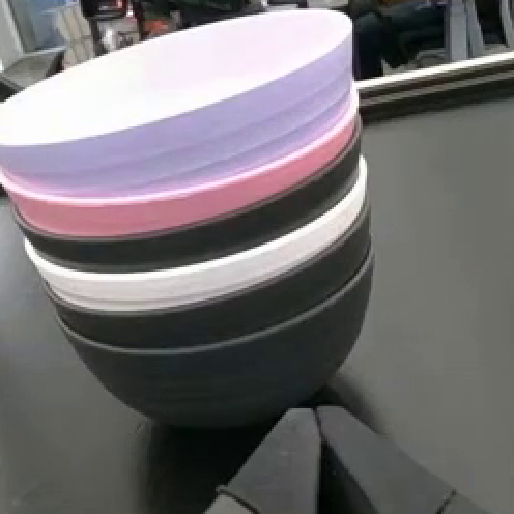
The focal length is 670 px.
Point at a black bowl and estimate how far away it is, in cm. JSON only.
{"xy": [183, 245], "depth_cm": 23.5}
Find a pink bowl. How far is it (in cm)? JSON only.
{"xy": [81, 216], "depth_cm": 23.2}
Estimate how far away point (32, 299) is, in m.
0.501
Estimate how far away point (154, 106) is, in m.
0.330
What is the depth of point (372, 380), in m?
0.346
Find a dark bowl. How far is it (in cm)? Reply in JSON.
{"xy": [229, 382], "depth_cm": 26.5}
